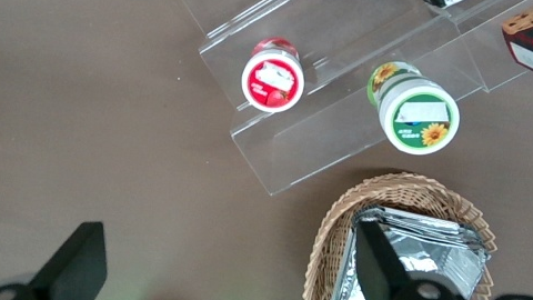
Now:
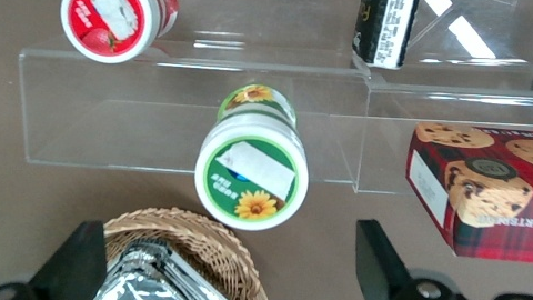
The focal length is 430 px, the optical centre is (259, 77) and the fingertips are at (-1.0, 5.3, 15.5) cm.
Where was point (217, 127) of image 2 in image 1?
[382, 105]
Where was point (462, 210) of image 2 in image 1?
out of view
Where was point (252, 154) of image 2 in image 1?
[413, 106]
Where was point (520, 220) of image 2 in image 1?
out of view
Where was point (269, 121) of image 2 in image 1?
[408, 83]
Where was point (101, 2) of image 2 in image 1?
[265, 76]
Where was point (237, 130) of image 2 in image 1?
[396, 99]
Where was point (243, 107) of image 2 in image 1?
[386, 84]
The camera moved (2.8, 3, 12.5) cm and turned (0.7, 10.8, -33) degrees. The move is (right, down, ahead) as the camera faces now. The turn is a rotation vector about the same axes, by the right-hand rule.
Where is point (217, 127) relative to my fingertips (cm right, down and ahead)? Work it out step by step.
Same point in image 1: (382, 105)
Lens distortion: small
Corrected for the turn = (382, 105) rotated by (-0.7, -10.8, 33) degrees = (267, 148)
Shift in x = 267 - 217 = 50 px
Pixels from centre = 267 - 259 = 8 px
Depth = (focal length · move right - pixels from centre · move ahead) / shift = (430 · 2.8 - 8 · 12.5) / 50 = (1204 - 100) / 50 = 1104 / 50 = 22.1 cm
Right of the camera = (x - centre x) · depth / focal length = (217 - 259) · 22.1 / 430 = -2.2 cm
Down from the camera = (y - centre y) · depth / focal length = (127 - 77) · 22.1 / 430 = 2.6 cm
Offset = (right, down, depth) - fingertips = (-2.2, 2.6, 22.1) - (-1.0, 5.3, 15.5) = (-1.2, -2.7, 6.6) cm
Between the fingers? no
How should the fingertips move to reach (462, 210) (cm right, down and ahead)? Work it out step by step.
Same point in image 1: out of view, so can't triangulate
Depth ≈ 20.7 cm
Right of the camera ≈ 9.9 cm
Down from the camera ≈ 6.5 cm
Offset = (right, down, depth) - fingertips = (9.9, 6.5, 20.7) - (-1.0, 5.3, 15.5) = (10.9, 1.2, 5.2) cm
Between the fingers? no
